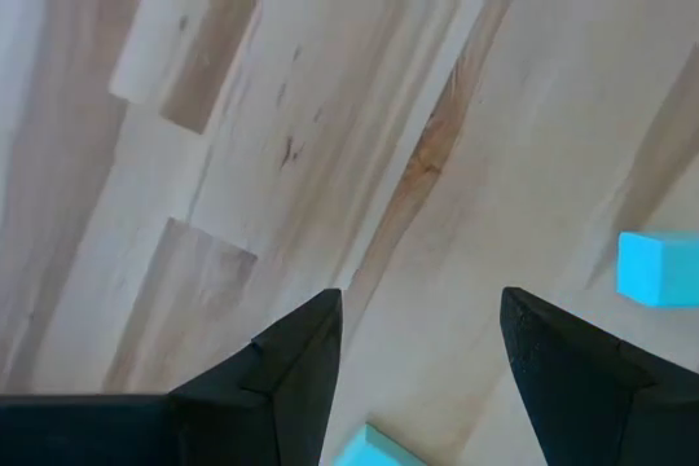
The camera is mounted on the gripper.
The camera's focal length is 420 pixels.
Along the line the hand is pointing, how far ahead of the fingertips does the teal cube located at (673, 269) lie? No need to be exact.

0.06 m in the pointing direction.

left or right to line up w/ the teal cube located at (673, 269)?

It's right for the teal cube located at (673, 269).

